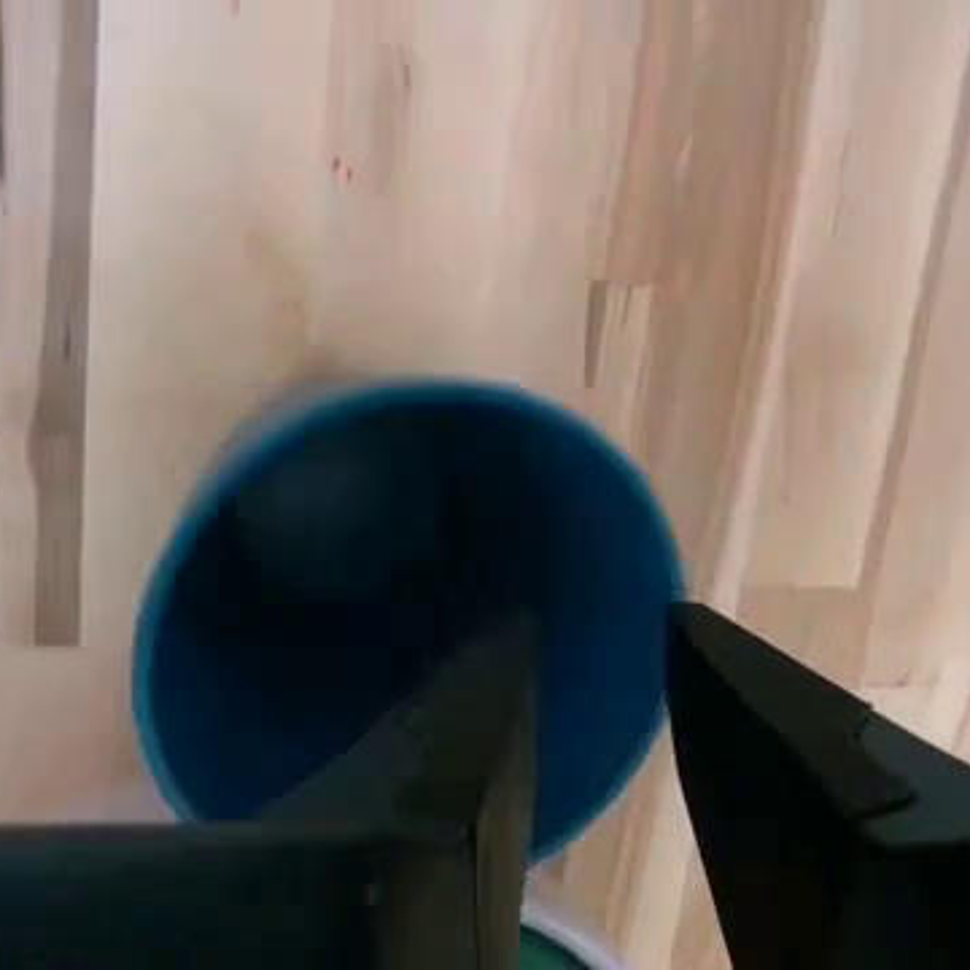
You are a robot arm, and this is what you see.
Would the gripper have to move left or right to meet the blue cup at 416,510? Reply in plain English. To line up with the blue cup at 416,510, the gripper must shift left.
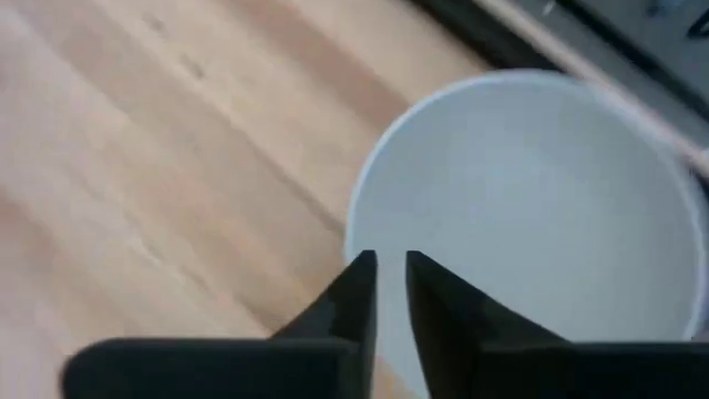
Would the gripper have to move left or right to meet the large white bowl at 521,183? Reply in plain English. To line up with the large white bowl at 521,183, the gripper must shift right.
